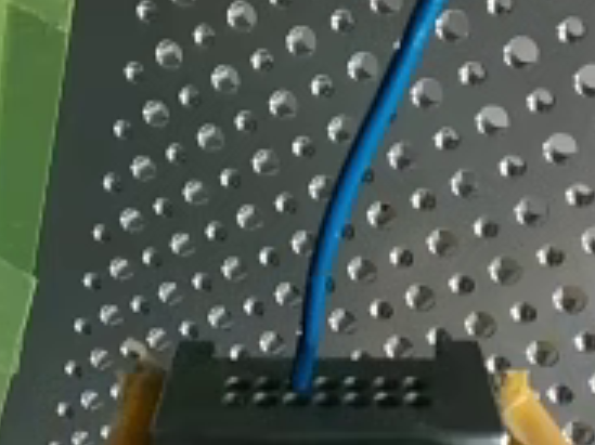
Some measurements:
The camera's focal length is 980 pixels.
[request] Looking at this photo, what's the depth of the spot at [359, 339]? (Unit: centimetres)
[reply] 31.3 centimetres
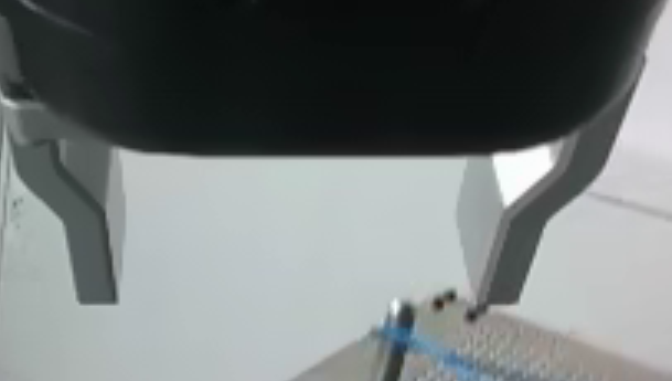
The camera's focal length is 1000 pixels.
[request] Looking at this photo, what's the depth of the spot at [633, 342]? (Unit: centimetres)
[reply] 131.1 centimetres
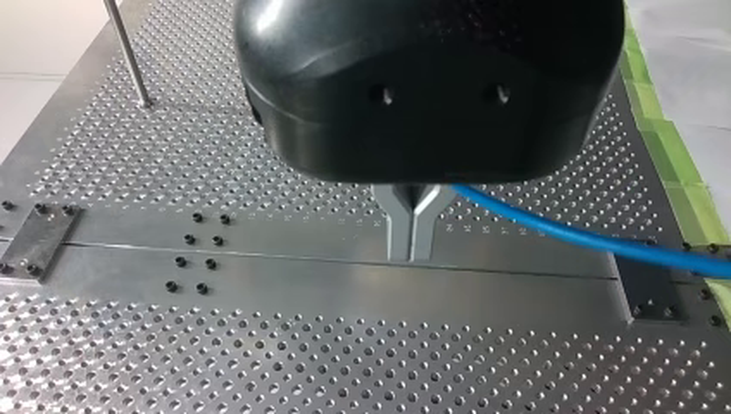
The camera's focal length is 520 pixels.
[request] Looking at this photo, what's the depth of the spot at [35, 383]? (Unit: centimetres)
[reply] 45.1 centimetres
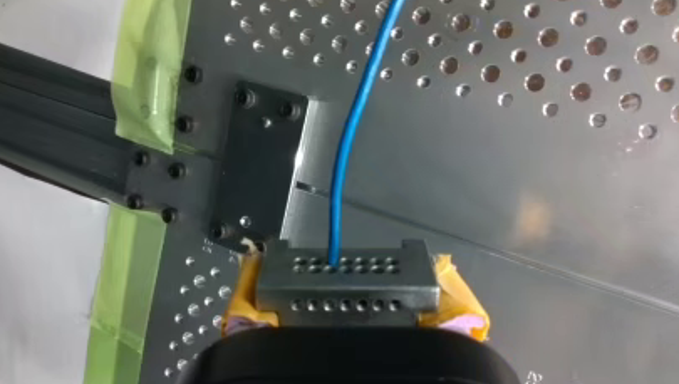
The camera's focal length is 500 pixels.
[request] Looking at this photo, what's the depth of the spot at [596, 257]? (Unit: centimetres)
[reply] 22.7 centimetres
